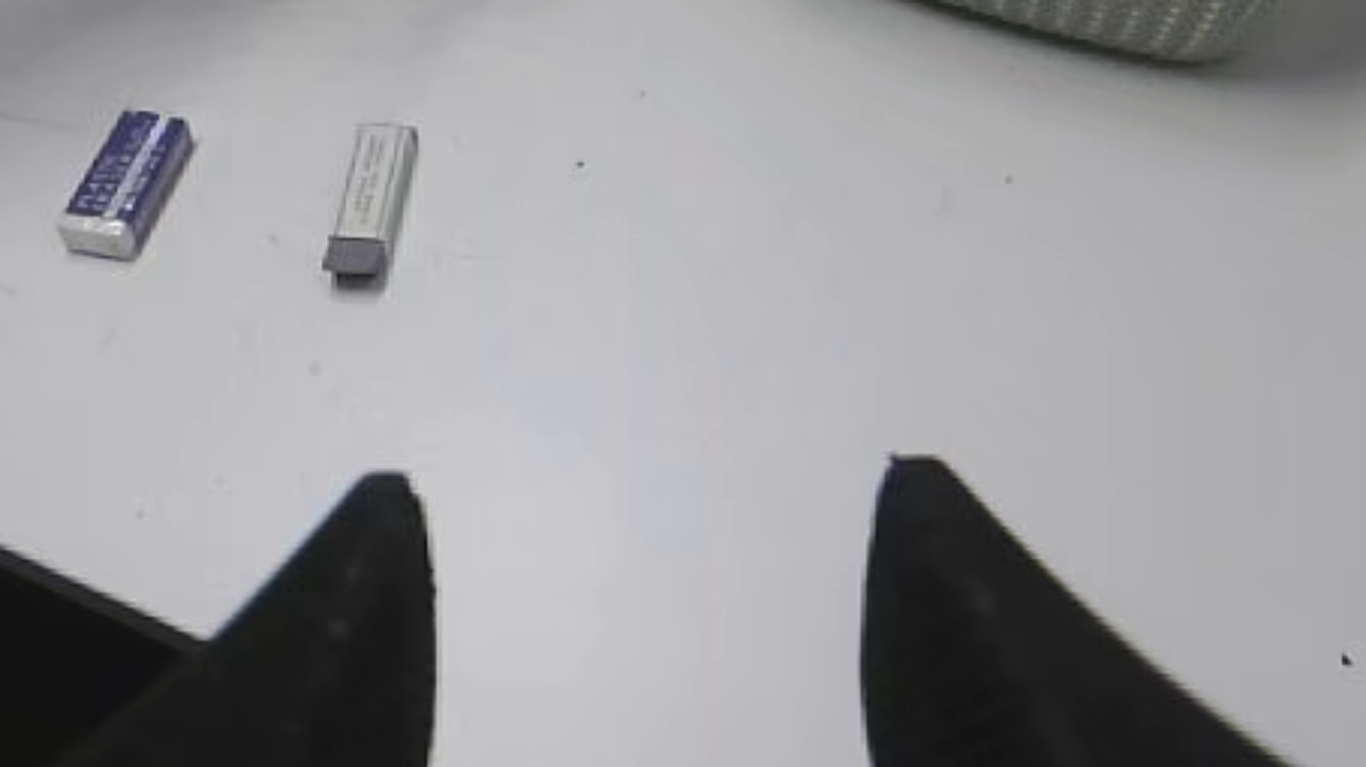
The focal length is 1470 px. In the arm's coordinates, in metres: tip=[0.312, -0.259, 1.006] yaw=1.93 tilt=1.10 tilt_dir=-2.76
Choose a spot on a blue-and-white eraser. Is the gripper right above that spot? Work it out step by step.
Blue-and-white eraser: at (112, 209)
Going straight down, the gripper lands: below the image
Offset right in the image ≈ -0.154 m
Offset up in the image ≈ 0.220 m
Image right, in the arm's axes = (cos(yaw), sin(yaw)) = (cos(1.93), sin(1.93)) = (-0.352, 0.936)
Image up, in the arm's axes = (-sin(yaw), cos(yaw)) = (-0.936, -0.352)
Move = offset right × image right + offset up × image up = -0.154 × (-0.352, 0.936) + 0.220 × (-0.936, -0.352) = (-0.152, -0.222) m
Goal = tip + move = (0.312, -0.259) + (-0.152, -0.222) = (0.160, -0.481) m
Length of the move = √((-0.152)² + (-0.222)²) = 0.269 m
Lined up (within 0.02 m)? 0.269 ≥ 0.02, so no
